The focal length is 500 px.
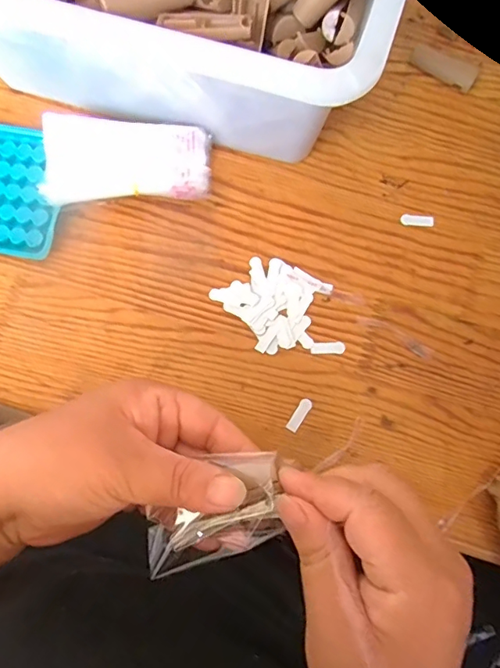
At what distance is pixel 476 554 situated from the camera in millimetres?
303

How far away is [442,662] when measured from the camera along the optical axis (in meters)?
0.188

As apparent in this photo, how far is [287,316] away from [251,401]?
0.062m

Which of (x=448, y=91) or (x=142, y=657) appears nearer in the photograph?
(x=142, y=657)

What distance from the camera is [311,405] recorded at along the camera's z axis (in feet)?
1.059

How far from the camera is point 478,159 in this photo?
35.9cm

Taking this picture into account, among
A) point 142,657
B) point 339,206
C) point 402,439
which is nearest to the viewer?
point 142,657

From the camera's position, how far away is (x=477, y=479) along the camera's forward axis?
0.311 m

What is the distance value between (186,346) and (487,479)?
8.18 inches

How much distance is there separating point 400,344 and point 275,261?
10.1cm

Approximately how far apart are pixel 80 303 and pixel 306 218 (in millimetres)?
166

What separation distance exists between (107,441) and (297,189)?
8.82 inches

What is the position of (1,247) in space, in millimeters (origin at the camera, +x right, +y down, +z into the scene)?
(-170, -59, 341)

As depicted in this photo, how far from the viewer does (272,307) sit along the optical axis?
1.097 feet

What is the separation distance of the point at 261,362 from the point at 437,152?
7.84 inches

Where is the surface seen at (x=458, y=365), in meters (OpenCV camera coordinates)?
(0.137, 0.021, 0.328)

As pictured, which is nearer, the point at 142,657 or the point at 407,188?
the point at 142,657

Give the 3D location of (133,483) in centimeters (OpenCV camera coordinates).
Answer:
(-5.0, 6.4, 21.5)

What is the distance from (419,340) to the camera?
331 mm

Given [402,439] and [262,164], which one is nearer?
[402,439]

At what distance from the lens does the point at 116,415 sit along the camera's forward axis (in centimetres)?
22.8

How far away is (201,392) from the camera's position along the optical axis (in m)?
0.325

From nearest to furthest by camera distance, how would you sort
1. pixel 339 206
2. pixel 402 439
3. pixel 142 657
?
1. pixel 142 657
2. pixel 402 439
3. pixel 339 206
